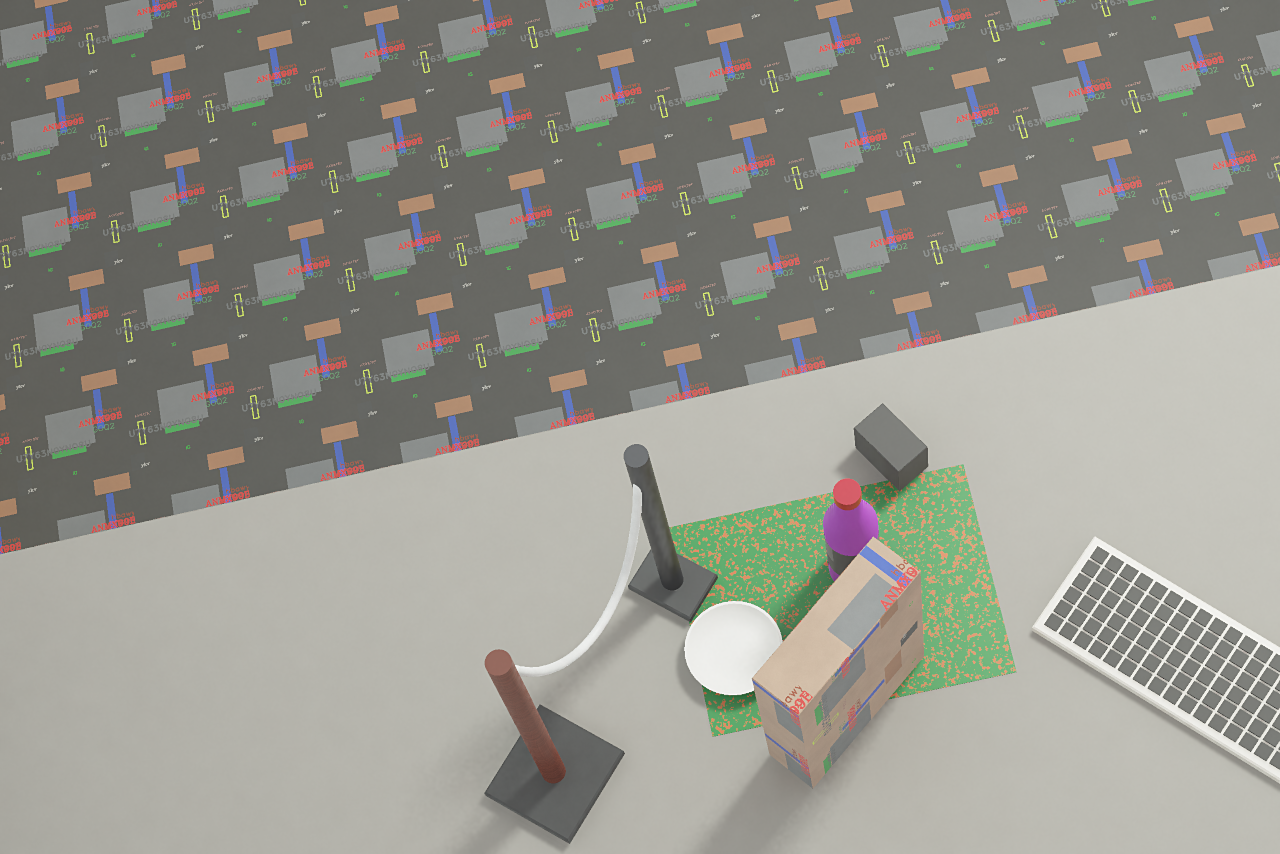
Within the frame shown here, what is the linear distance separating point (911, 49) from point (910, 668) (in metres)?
1.540

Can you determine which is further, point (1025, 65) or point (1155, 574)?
point (1025, 65)

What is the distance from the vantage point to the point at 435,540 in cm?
314.9

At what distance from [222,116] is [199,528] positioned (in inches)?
52.86

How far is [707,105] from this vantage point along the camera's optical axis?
427.8cm

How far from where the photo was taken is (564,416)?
409.5 centimetres

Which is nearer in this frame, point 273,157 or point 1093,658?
point 1093,658

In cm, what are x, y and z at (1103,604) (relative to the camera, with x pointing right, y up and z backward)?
(51.7, -19.8, -301.6)

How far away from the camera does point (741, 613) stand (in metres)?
3.059

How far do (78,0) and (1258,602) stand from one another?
7.772 feet

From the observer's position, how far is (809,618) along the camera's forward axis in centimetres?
276.6

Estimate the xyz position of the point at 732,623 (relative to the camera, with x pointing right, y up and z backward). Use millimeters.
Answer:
(105, -222, -3063)

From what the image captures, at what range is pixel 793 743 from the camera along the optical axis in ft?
9.383

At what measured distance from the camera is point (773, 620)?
9.980ft

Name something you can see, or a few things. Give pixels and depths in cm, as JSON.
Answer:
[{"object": "keyboard", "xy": [1171, 652], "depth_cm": 298.3}, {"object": "box", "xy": [841, 662], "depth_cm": 274.4}]

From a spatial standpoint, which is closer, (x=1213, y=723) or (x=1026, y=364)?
(x=1213, y=723)

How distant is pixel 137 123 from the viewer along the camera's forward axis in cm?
438.1

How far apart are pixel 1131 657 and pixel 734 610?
17.48 inches
